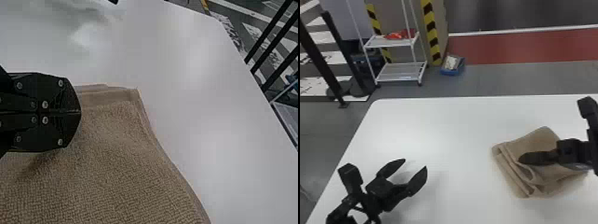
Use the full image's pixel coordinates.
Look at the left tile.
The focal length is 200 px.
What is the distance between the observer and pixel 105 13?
46.1 cm

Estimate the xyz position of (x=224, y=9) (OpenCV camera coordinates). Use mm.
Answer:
(1659, -2231, 4389)

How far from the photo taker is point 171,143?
0.255 meters

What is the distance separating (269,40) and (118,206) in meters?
4.241

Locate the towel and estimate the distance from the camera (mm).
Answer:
[120,158], 209 mm

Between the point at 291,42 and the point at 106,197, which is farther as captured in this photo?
the point at 291,42

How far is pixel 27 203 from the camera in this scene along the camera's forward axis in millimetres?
162

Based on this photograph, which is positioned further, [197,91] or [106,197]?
[197,91]

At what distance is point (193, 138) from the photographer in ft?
0.890

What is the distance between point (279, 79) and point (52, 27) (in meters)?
2.756

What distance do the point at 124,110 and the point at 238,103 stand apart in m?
0.225

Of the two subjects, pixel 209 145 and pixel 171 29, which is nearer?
pixel 209 145

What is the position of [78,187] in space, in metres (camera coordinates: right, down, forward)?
(-0.063, 0.067, 0.180)

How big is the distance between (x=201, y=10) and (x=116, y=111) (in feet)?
13.879

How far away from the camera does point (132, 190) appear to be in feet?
0.628

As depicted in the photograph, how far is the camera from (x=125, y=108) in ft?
0.842

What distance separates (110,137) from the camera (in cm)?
22.4

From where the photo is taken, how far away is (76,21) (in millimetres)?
394
